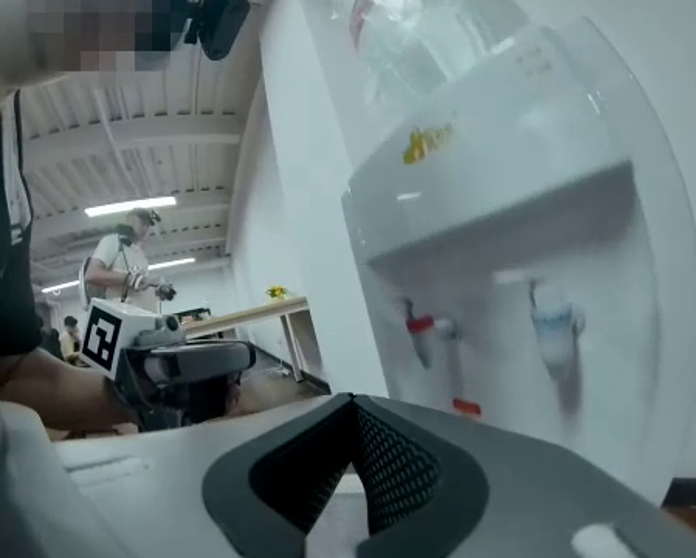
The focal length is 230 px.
**Question:** What distance is the surface at column 485, row 397 from the camera at? In millimeters, please.
**Answer:** 202 mm

**Question:** Which is nearest the camera out of the surface at column 515, row 177 and the surface at column 241, row 228?
**Answer:** the surface at column 515, row 177

**Question:** How distant is the surface at column 485, row 397 from the surface at column 515, row 177? In millimeters, please.
**Answer:** 207 mm

**Question:** Tell me the distance between the surface at column 535, row 189 and the surface at column 165, row 127. In millimeters, please.
**Answer:** 3110 mm

**Question:** Are the camera and the surface at column 160, row 256 separated by more than 3000 mm? Return a boolean.
**Answer:** true

**Question:** Let me check the distance from the surface at column 241, row 228 to the surface at column 225, row 318. In millimeters, please.
**Answer:** 2660 mm

**Question:** Depth estimate for the surface at column 165, row 127, please. In millimeters, please.
**Answer:** 1871 mm

**Question:** Say whether the surface at column 535, row 189 sits closer to the lens than the surface at column 225, row 318 does. Return a boolean.
**Answer:** true

